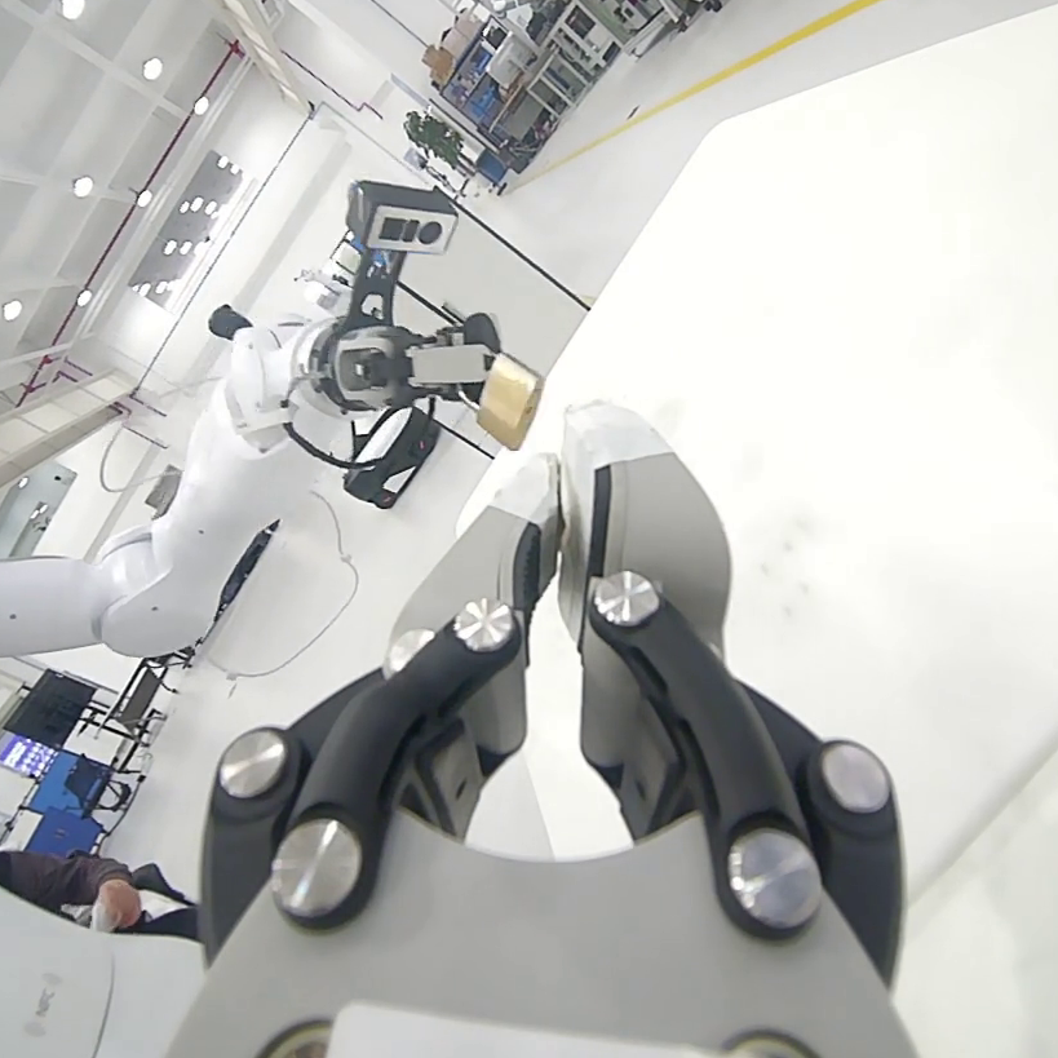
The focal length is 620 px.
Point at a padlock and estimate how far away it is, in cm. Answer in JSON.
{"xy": [509, 399], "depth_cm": 33.2}
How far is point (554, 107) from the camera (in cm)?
609.2
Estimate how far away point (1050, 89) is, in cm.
32.8
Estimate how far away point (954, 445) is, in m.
0.274
